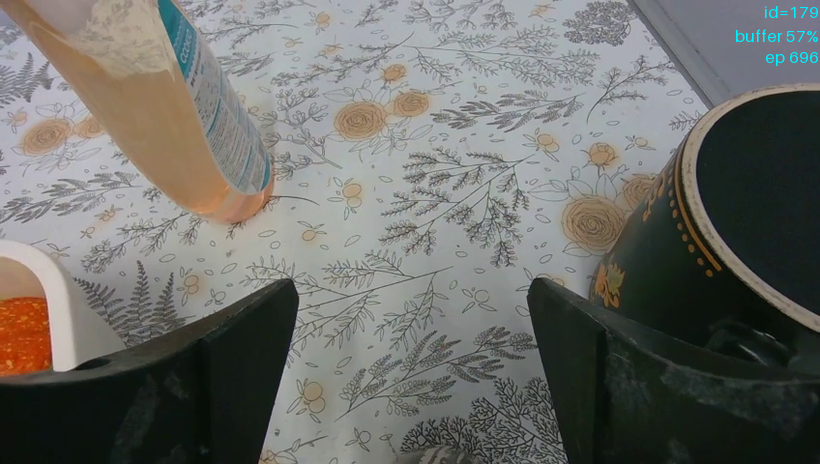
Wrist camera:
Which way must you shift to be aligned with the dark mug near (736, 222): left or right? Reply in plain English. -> Confirmed: right.
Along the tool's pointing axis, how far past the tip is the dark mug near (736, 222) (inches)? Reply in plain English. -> It's 0.8 in.
